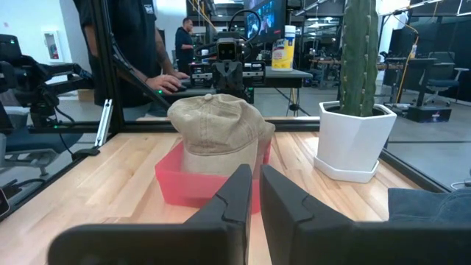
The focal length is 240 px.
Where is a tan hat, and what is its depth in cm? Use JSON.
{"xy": [226, 132], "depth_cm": 41.9}
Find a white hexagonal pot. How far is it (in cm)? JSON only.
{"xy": [354, 135], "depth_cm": 43.8}
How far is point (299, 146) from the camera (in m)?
0.656
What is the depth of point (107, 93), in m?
0.718
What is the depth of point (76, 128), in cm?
75.9
